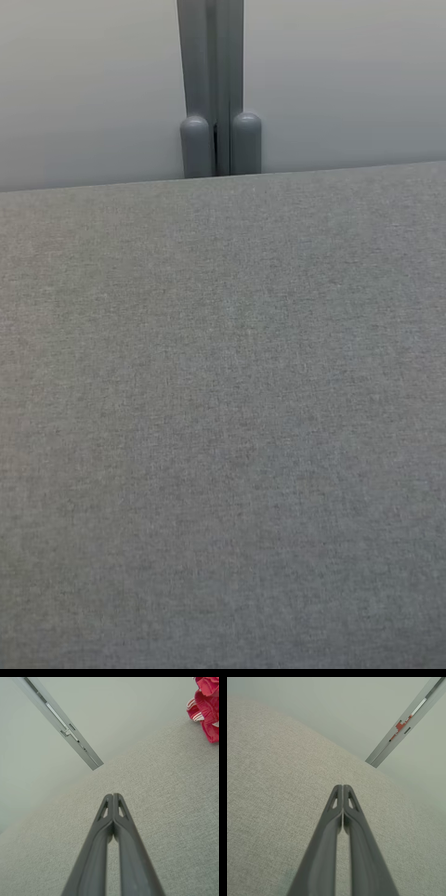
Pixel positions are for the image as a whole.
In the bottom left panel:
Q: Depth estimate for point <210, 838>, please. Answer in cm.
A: 16.4 centimetres
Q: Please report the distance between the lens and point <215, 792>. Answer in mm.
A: 193 millimetres
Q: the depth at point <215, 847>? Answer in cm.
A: 15.7 centimetres
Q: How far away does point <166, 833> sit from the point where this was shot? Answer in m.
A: 0.196 metres
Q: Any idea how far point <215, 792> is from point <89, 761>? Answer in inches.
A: 26.6 inches
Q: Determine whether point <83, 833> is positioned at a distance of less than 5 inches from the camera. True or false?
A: false
